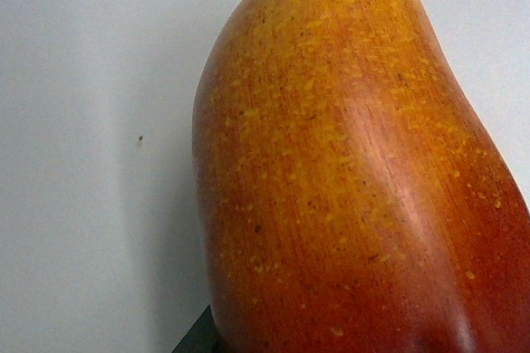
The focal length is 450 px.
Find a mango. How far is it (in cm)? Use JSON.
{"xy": [377, 276], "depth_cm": 6.1}
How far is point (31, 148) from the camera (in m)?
0.114
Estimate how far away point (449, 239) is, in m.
0.064
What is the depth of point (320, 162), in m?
0.063
